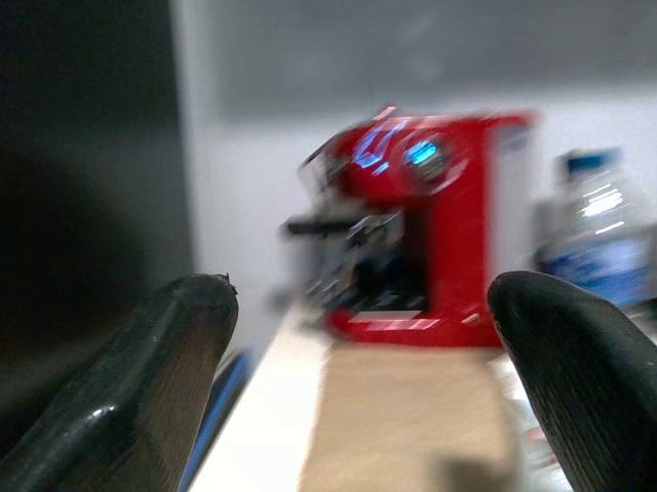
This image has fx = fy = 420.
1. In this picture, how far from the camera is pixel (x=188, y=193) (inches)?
The camera is 26 inches from pixel (x=188, y=193).
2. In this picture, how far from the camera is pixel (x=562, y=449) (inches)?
The camera is 3 inches from pixel (x=562, y=449).
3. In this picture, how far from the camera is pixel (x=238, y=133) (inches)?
The camera is 29 inches from pixel (x=238, y=133).
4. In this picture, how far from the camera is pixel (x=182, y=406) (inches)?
The camera is 3 inches from pixel (x=182, y=406).
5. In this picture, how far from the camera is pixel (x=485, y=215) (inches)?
The camera is 19 inches from pixel (x=485, y=215).
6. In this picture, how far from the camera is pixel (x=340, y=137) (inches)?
The camera is 20 inches from pixel (x=340, y=137).
